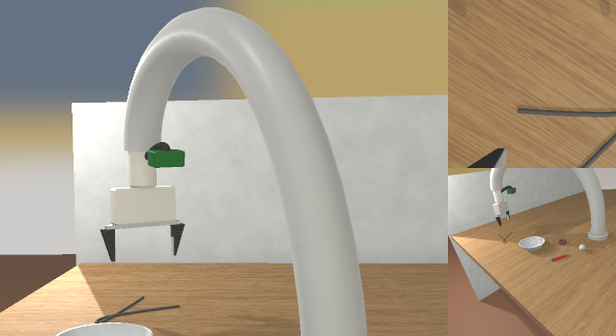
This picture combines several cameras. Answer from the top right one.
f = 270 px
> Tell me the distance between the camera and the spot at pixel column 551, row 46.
~9.1 in
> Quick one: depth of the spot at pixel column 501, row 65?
~9.5 in
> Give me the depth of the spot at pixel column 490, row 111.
~9.9 in
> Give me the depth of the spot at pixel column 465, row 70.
~9.7 in
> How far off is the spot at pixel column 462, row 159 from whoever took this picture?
~10.4 in
